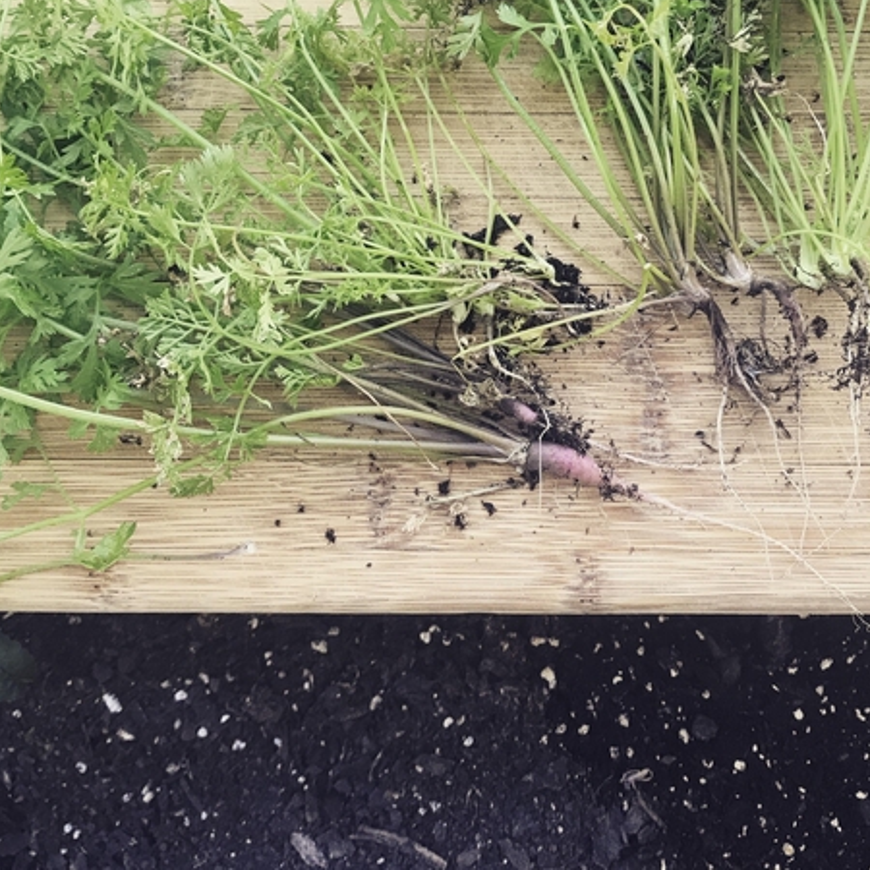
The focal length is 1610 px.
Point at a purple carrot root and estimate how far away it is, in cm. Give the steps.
Position in the image: (573, 468)
Edge pixels: (526, 453), (640, 497)
Size in the image = √((640 - 526)² + (497 - 453)²) = 122 px
Physical size ≈ 4.0 cm
Distance from the camera = focal length × physical size / size in the image = 1610 × 4.0 / 122 = 52.8 cm
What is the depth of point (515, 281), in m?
0.512
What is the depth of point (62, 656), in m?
0.610
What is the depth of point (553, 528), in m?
0.533
